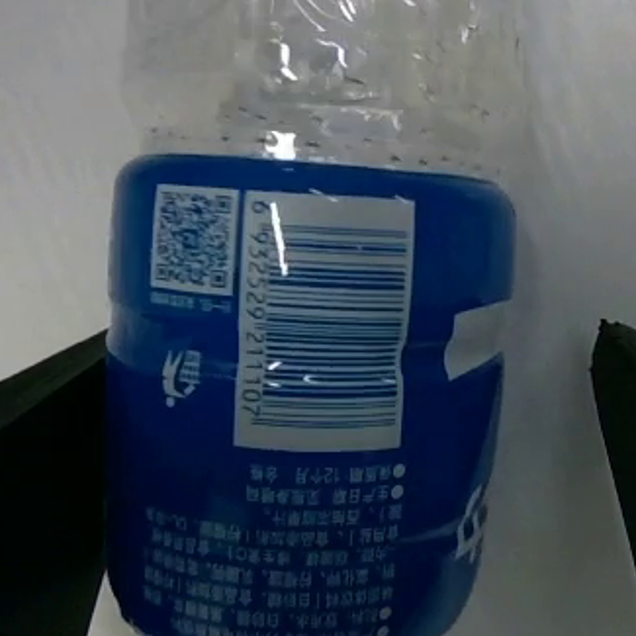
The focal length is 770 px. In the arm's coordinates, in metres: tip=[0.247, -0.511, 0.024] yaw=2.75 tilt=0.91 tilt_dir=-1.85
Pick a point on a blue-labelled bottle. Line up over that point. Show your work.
Blue-labelled bottle: at (318, 229)
Going straight down, the gripper lands at: (368, 344)
Gap right in the picture ~ 0.003 m
Gap up in the picture ~ 0.020 m
Picture right, in the arm's axes = (cos(yaw), sin(yaw)) = (cos(2.75), sin(2.75)) = (-0.924, 0.382)
Picture up, in the arm's axes = (-sin(yaw), cos(yaw)) = (-0.382, -0.924)
Move = gap right * picture right + gap up * picture up = 0.003 * (-0.924, 0.382) + 0.020 * (-0.382, -0.924) = (-0.010, -0.017) m
Target = tip + move = (0.247, -0.511) + (-0.010, -0.017) = (0.237, -0.528) m
Length of the move = sqrt((-0.010)**2 + (-0.017)**2) = 0.01972 m
Lined up to begin with (within 0.02 m)? 0.01972 < 0.02, so yes
